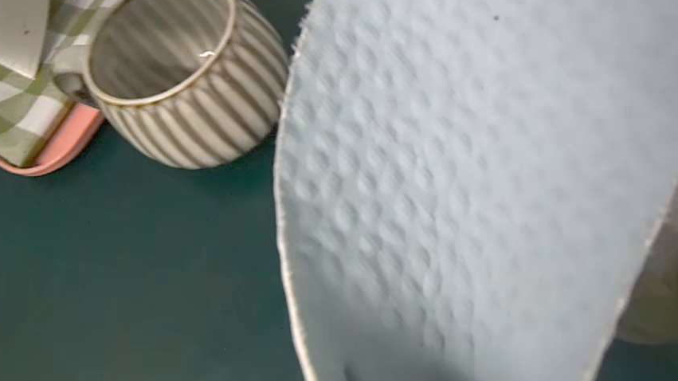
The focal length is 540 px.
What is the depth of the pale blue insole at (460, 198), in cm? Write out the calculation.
Actual span ≈ 5.6 cm
Opposite edges: (275, 166), (654, 232)
Span in the image = √((654 − 275)² + (232 − 166)²) = 385 px
Depth = focal length × actual span ÷ span in the image = 540 × 5.6 ÷ 385 = 7.9 cm
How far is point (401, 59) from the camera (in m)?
0.08
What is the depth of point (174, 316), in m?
0.31
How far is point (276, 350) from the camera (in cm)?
29.2
